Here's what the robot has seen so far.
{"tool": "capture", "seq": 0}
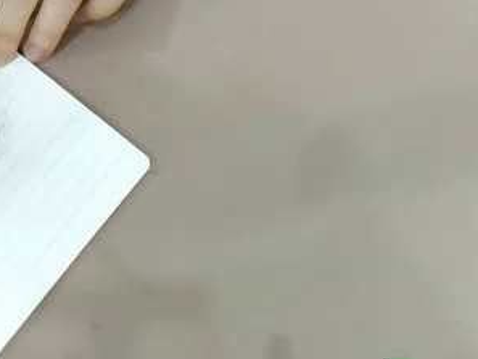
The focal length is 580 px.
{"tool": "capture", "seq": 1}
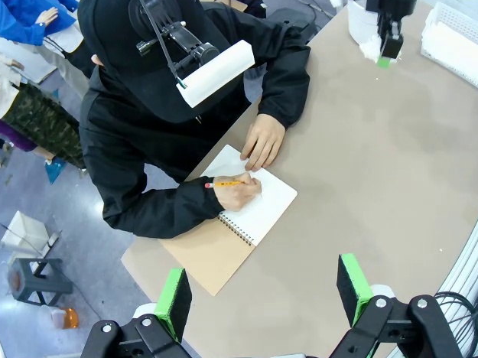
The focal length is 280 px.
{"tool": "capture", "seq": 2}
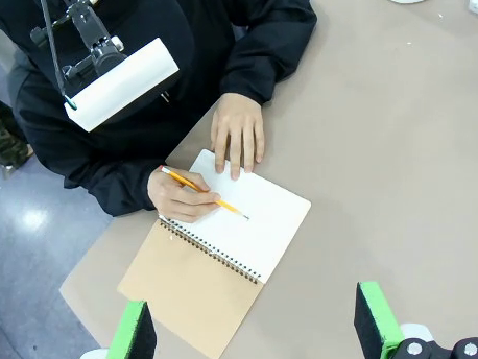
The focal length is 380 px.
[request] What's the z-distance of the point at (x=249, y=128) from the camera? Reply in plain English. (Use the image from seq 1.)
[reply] About 65.5 centimeters.
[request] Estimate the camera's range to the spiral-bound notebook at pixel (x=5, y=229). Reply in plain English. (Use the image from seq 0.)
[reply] It's roughly 25.7 centimeters from the lens.
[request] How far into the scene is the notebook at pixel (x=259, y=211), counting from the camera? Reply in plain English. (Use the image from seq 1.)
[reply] Maybe 57.9 centimeters.
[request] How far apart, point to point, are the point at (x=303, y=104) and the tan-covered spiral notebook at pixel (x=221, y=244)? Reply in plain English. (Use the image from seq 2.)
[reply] Close to 27.1 centimeters.
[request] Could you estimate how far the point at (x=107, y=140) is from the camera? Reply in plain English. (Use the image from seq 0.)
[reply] 26.5 centimeters.
